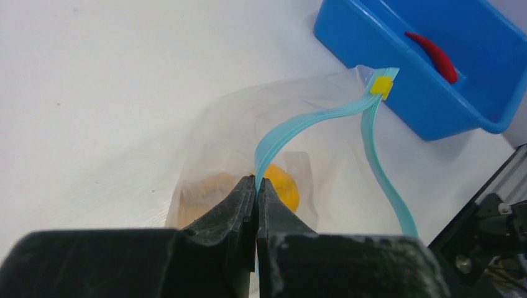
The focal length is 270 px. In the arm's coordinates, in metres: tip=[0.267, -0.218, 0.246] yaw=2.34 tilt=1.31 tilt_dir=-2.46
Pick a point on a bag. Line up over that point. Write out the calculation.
Bag: pixel (302, 148)
Going straight down, the gripper lands at: (215, 232)
Error right in the image ≈ 0.131 m
Error up in the image ≈ 0.136 m
Image right, in the arm's axes = (cos(yaw), sin(yaw)) = (cos(2.34), sin(2.34)) = (-0.696, 0.718)
Image up, in the arm's axes = (-sin(yaw), cos(yaw)) = (-0.718, -0.696)
Move = error right · image right + error up · image up = 0.131 · (-0.696, 0.718) + 0.136 · (-0.718, -0.696) = (-0.189, -0.001) m
Target = tip + move = (0.267, -0.218) + (-0.189, -0.001) = (0.078, -0.219) m
Length of the move = √((-0.189)² + (-0.001)²) = 0.189 m
Lined up before moving (within 0.02 m)? 0.189 ≥ 0.02, so no
